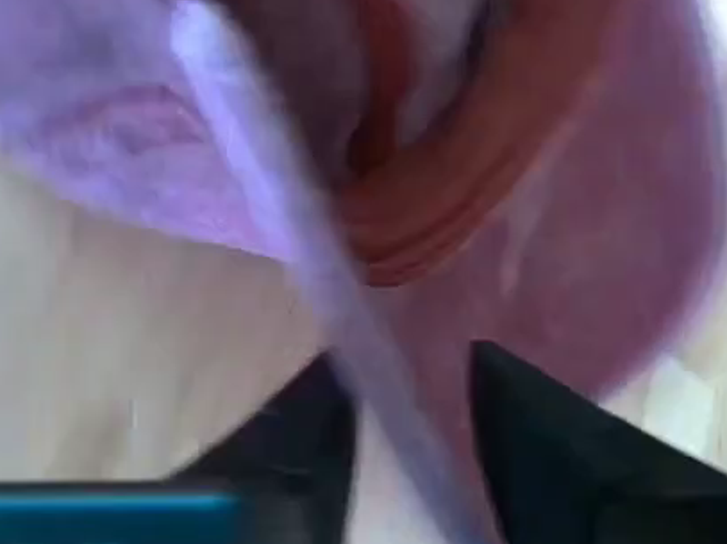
- est. distance pixel [429, 320] to pixel [377, 521] (centimeters): 5.3
- distance pixel [50, 379] to pixel [376, 168] (centimeters): 8.3
- pixel [429, 320] z distance from camera (centimeters): 14.7
